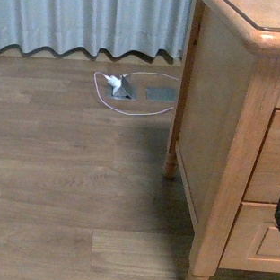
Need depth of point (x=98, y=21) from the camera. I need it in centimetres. 159.3
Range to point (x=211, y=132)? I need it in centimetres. 60.3
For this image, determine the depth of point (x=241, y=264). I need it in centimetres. 62.1
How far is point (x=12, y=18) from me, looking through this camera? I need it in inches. 61.2
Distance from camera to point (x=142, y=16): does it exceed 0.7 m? Yes
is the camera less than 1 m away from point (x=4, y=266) Yes
